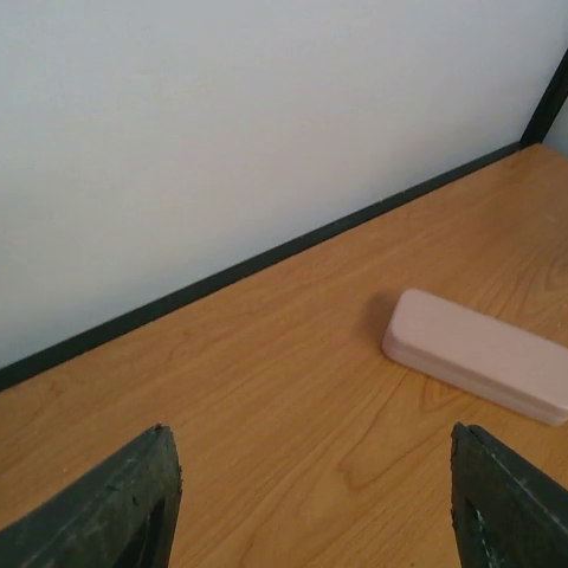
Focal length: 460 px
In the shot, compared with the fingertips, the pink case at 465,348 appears higher.
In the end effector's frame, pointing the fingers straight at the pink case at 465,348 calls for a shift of 0.128m right and 0.138m down.
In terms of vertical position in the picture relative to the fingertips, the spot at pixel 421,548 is further down.
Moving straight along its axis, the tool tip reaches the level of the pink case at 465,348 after 0.258m.
